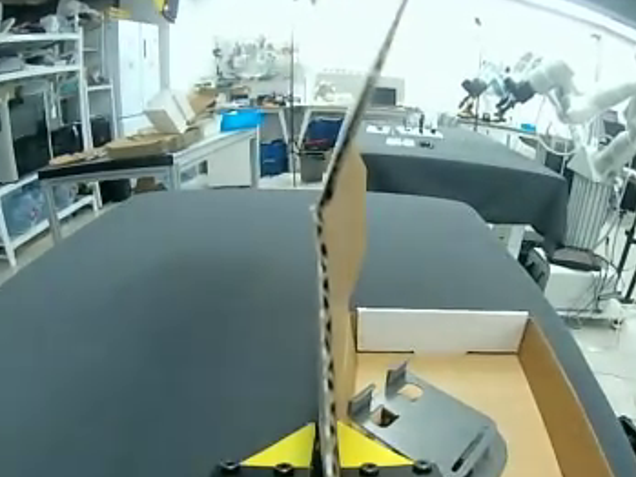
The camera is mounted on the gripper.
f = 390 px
Input: I'd like the distance from the camera to the spot at <17, 252>.
Output: 234 cm
Input: Next, the distance between the spot at <17, 252> and the spot at <534, 286>.
Output: 325 cm
Input: Can you tell if the spot at <288, 261> is more than 100 cm away from the camera? Reply YES or NO.
Output: NO
Input: Give me the depth of the spot at <194, 122>.
Output: 154 cm
Input: Depth-wise, how much farther is the spot at <110, 20> than the spot at <534, 286>?
Output: 250 cm
